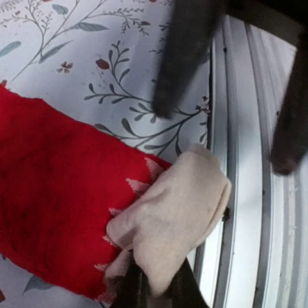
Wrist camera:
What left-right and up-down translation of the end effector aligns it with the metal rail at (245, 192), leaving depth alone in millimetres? right by 53mm, up by 8mm
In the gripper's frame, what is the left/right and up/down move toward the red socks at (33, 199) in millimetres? left by 59mm, up by 29mm
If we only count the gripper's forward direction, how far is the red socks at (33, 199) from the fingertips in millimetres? ~8mm
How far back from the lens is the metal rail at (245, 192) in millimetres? ~128mm
